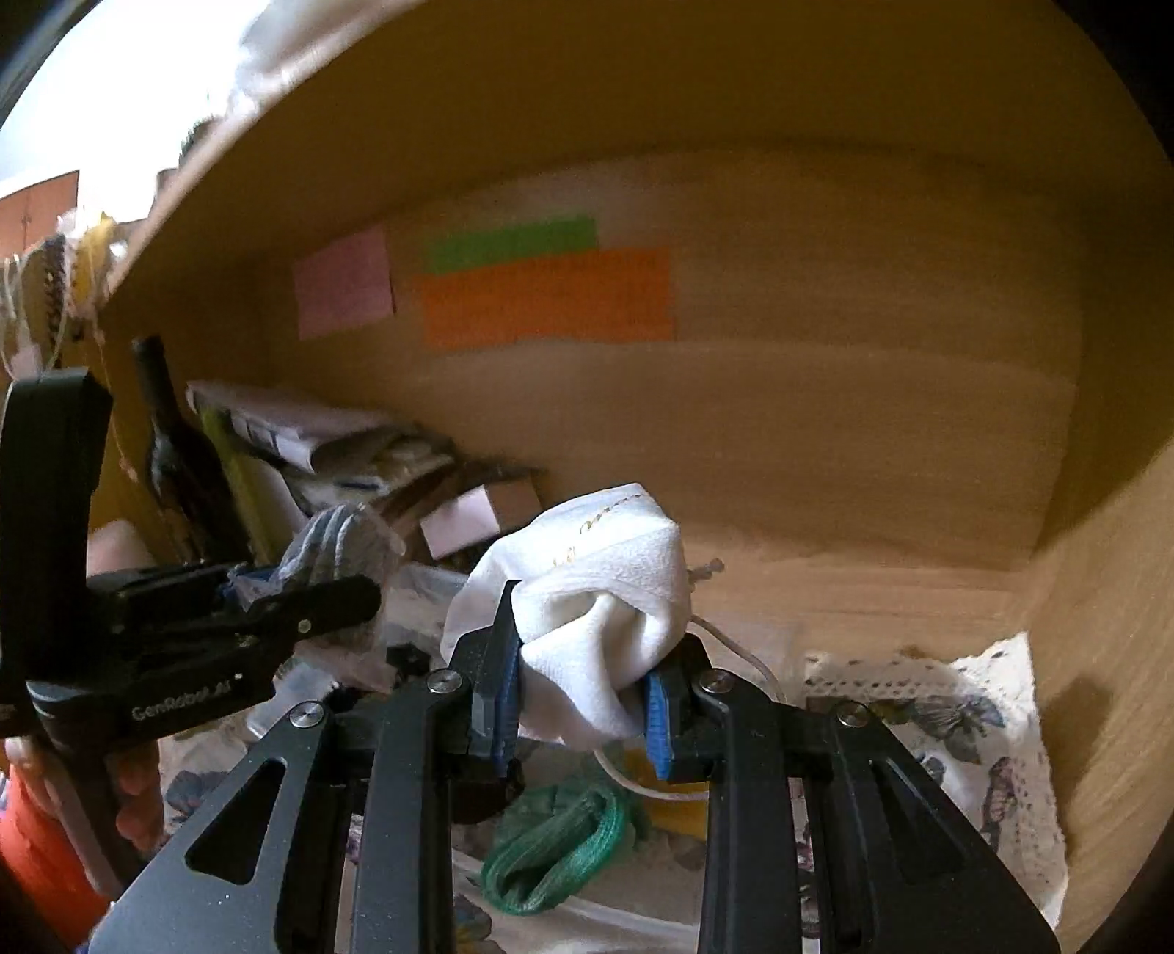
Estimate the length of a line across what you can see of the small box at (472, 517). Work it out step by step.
Actual span ≈ 9.4 cm
Endpoints: (424, 536), (535, 493)
Apparent span = √((535 − 424)² + (536 − 493)²) = 119 px
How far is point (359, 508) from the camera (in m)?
0.186
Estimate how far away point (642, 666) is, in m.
0.089
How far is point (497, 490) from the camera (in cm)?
32.5
